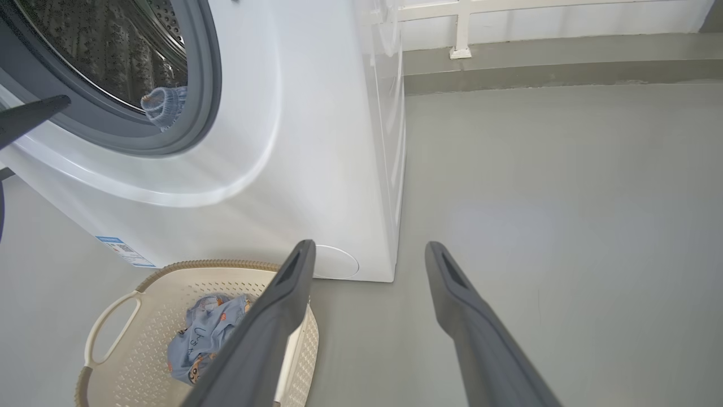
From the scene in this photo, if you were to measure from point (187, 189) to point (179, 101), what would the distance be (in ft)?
0.395

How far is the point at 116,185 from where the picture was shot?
1.294ft

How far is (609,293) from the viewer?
1.356 ft

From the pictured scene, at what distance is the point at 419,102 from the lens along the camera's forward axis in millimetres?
911

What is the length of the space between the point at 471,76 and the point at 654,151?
0.501 m

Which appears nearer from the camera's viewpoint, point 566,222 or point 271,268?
point 271,268

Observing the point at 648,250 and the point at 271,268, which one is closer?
the point at 271,268

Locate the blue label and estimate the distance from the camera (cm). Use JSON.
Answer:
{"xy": [123, 252], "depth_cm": 54.0}

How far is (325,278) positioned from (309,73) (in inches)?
13.92

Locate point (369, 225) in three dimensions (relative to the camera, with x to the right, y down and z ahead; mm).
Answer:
(10, 28, 359)

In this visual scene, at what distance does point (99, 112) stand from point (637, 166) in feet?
3.128

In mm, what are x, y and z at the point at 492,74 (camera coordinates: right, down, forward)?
(412, -405, 870)

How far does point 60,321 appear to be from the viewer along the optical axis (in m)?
0.538

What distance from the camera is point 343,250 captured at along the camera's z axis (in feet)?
1.355

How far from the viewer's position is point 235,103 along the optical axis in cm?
27.5

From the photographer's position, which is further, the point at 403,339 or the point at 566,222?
the point at 566,222

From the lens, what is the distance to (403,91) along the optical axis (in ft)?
1.888

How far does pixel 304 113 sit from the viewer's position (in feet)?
0.831
